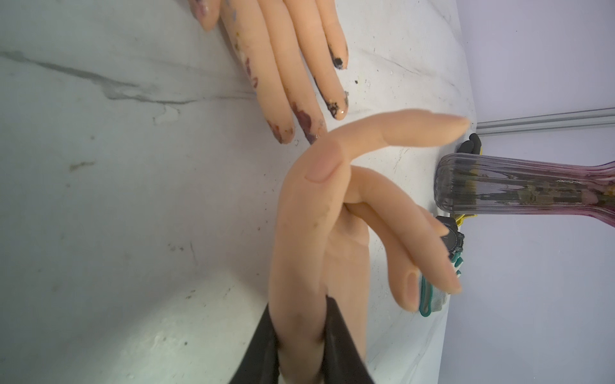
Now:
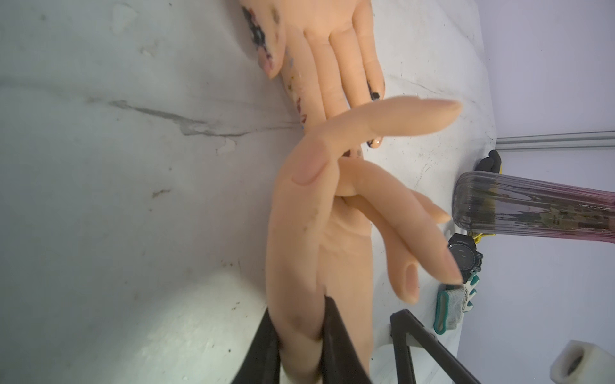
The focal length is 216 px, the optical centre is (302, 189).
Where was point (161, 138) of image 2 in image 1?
[76, 100]
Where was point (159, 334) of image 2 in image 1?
[92, 329]
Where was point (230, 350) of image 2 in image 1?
[186, 343]
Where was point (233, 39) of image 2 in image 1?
out of view
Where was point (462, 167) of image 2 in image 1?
[443, 150]
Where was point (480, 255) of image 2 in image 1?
[462, 236]
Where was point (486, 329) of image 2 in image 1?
[472, 309]
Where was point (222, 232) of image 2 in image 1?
[167, 212]
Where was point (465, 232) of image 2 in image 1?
[448, 215]
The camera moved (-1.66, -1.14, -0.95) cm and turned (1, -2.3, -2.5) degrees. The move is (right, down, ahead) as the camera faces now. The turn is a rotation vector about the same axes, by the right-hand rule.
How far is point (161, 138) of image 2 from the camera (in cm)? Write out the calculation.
In image 1: (76, 100)
Lens distortion: small
Without the rotation = (76, 100) rotated by (-1, 2.3, 2.5) degrees = (99, 99)
Shift in x = 99 - 161 = -62 px
Pixels from centre = 99 - 302 = -203 px
Depth = (focal length * move right - pixels from centre * move ahead) / shift = (216 * (-1.66) - (-203) * (-0.95)) / (-62) = (-358.56 - 192.85) / (-62) = -551.41 / (-62) = 8.9 cm
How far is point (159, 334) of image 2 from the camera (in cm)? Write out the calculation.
In image 1: (92, 329)
Lens distortion: small, but non-square pixels can throw off triangulation
Estimated depth ~ 9.4 cm
